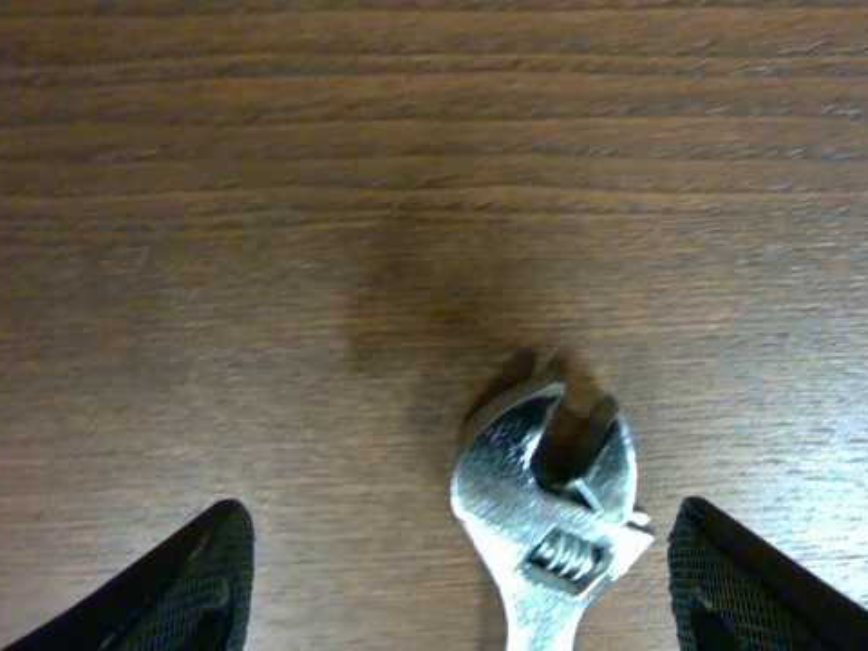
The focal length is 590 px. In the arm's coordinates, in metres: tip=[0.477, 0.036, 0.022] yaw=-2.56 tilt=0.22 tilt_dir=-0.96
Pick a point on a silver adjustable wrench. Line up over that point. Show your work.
Silver adjustable wrench: at (559, 536)
Spot straight below the gripper: (471, 475)
Gap right in the image ≈ 0.018 m
Gap up in the image ≈ -0.014 m
Image right, in the arm's axes = (cos(yaw), sin(yaw)) = (cos(-2.56), sin(-2.56)) = (-0.836, -0.549)
Image up, in the arm's axes = (-sin(yaw), cos(yaw)) = (0.549, -0.836)
Move = gap right × image right + gap up × image up = 0.018 × (-0.836, -0.549) + (-0.014) × (0.549, -0.836) = (-0.023, 0.002) m
Goal = tip + move = (0.477, 0.036) + (-0.023, 0.002) = (0.454, 0.038) m
Distance to move = √((-0.023)² + 0.002²) = 0.023 m
Lined up already (within 0.02 m)? 0.023 ≥ 0.02, so no
